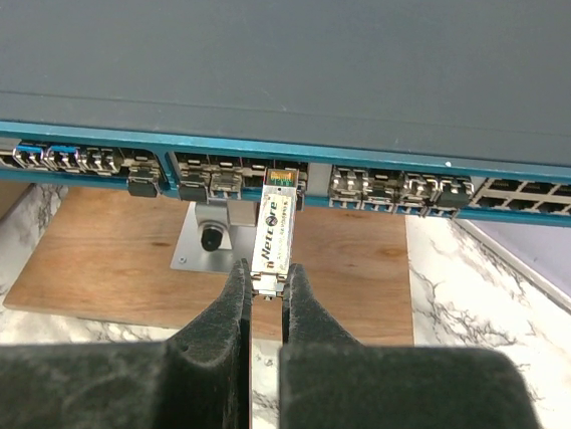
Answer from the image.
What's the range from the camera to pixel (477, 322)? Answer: Roughly 41.9 cm.
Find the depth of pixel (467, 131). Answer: Somewhere near 15.6 cm.
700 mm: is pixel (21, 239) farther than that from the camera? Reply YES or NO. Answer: NO
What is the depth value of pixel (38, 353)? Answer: Looks like 3.4 cm.
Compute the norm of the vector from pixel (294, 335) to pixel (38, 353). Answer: Best guess: 5.5 cm.
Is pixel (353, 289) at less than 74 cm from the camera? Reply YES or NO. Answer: YES
